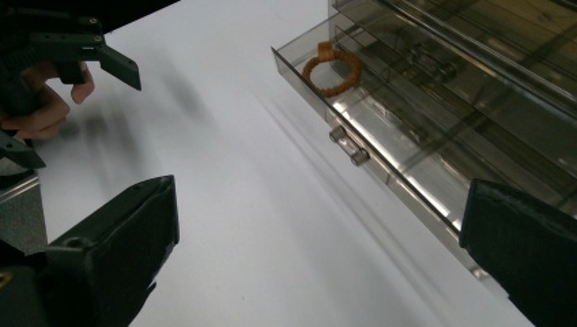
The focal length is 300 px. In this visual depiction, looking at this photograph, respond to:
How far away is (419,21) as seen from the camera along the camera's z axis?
194 mm

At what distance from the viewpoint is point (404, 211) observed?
23.4 cm

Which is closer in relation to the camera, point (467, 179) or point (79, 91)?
point (467, 179)

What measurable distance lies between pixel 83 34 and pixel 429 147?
0.306 m

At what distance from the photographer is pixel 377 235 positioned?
22.8 cm

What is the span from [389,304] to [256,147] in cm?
17.2

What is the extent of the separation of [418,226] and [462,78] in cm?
11.1

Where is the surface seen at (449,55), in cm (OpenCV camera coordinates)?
(10.3, -6.9, 18.5)

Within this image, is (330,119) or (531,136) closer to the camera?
(531,136)

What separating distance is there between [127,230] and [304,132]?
23.3 cm

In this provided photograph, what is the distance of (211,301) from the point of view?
0.729 ft

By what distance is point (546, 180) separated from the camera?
0.174 meters

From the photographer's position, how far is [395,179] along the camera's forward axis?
197mm

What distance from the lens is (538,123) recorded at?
0.159 m

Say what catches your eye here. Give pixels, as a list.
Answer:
- orange beaded bracelet (332, 67)
- small clear handle (349, 146)

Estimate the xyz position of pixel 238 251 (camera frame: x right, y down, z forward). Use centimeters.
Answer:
(-3.9, 7.0, 23.8)

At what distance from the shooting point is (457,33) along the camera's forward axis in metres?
0.179

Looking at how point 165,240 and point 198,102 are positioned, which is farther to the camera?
point 198,102
